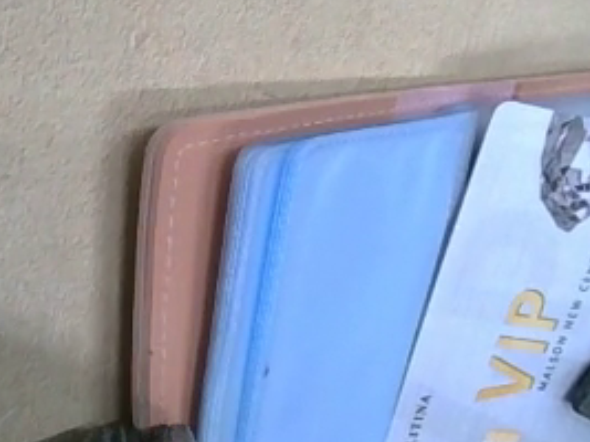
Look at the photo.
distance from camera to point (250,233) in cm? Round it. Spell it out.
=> fifteen centimetres
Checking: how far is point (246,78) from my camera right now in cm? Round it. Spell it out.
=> fifteen centimetres
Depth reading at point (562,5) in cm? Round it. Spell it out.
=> twenty-two centimetres
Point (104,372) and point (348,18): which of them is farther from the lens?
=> point (348,18)
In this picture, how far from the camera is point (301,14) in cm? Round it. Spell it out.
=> sixteen centimetres
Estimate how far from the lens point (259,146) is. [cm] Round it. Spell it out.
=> fifteen centimetres
